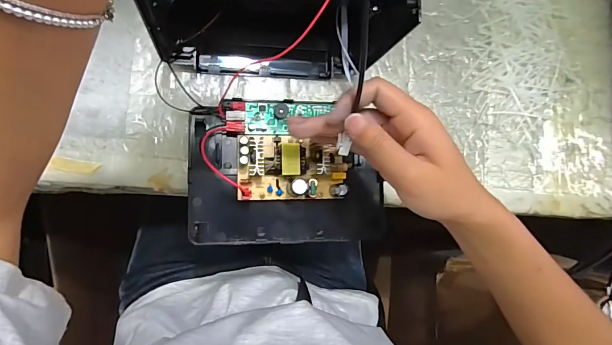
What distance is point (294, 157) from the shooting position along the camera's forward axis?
33.0cm

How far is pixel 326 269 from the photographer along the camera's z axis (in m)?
0.544

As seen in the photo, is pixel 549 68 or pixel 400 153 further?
pixel 549 68

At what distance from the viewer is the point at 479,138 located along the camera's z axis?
41.6 cm

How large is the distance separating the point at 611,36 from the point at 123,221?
0.791 metres

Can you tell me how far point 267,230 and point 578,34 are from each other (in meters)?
0.432

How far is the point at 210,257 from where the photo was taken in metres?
0.496

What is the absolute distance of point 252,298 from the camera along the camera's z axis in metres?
0.424

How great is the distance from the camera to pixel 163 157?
1.125 ft

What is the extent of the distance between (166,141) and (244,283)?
20.0cm

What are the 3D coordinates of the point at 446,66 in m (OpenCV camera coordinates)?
(0.154, -0.117, 0.416)

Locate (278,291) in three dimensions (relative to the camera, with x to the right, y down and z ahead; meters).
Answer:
(-0.033, 0.141, 0.437)

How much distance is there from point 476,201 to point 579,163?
0.260 m

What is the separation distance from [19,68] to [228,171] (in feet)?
0.701

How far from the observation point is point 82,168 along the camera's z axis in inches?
12.76

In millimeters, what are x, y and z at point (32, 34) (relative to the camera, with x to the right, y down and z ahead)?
(-104, -53, 135)

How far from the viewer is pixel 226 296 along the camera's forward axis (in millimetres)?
425

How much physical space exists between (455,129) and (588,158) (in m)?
0.168

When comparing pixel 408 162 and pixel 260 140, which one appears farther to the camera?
pixel 260 140

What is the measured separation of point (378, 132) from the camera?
0.258 meters

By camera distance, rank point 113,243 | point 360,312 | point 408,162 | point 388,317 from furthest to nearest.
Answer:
point 388,317, point 113,243, point 360,312, point 408,162

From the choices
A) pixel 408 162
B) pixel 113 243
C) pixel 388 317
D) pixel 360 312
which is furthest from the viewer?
pixel 388 317

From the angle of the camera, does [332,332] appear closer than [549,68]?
Yes
